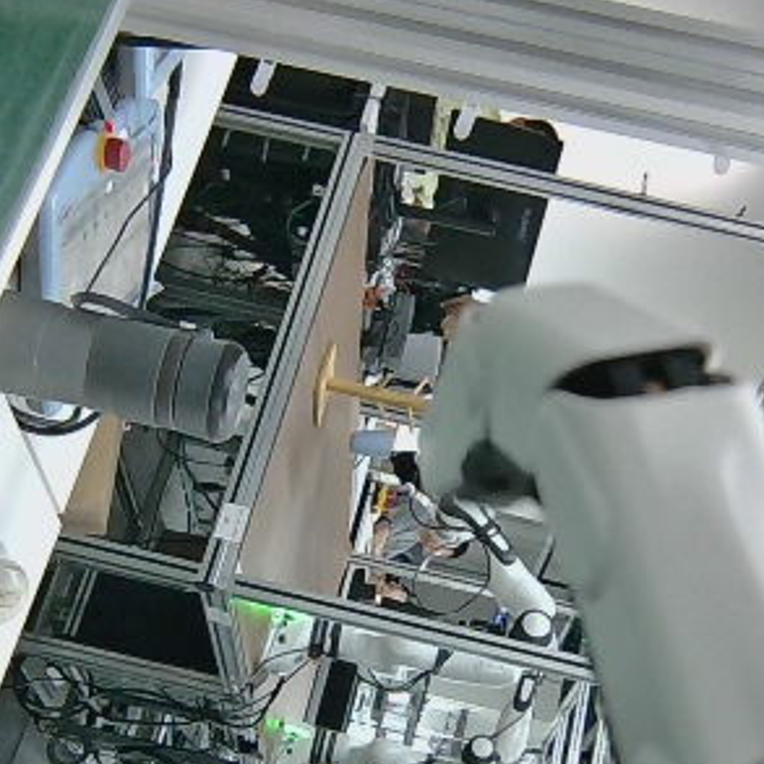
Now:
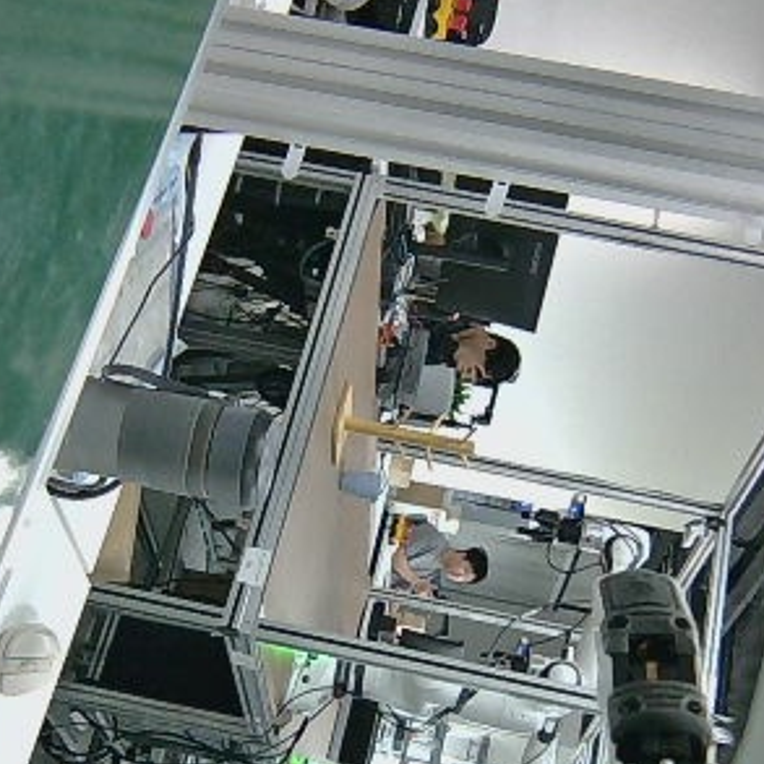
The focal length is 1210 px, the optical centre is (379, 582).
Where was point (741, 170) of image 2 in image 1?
[709, 95]
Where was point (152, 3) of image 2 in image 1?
out of view
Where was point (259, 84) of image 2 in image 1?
out of view
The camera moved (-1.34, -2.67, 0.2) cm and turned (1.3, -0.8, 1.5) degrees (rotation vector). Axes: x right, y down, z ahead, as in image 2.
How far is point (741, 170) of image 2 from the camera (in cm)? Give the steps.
Same point in image 1: (709, 95)
Lens distortion: small
With the camera's turn undone = (709, 95) rotated by (-1.3, 0.8, -1.5) degrees = (712, 116)
Shift in y = 116 - 170 = -54 px
Pixels from centre = 116 - 582 = -466 px
Depth = (focal length · move down - pixels from centre · move ahead) / shift = (1210 · (-2.67) - (-466) · 0.2) / (-54) = (-3230.7 - (-93.2)) / (-54) = -3137.5 / (-54) = 58.1 cm
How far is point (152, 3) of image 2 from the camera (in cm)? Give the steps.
Same point in image 1: out of view, so can't triangulate
Depth by eye ≈ 29.6 cm
